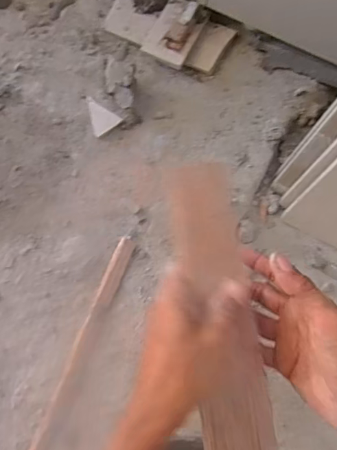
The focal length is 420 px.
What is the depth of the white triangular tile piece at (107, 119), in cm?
51.6
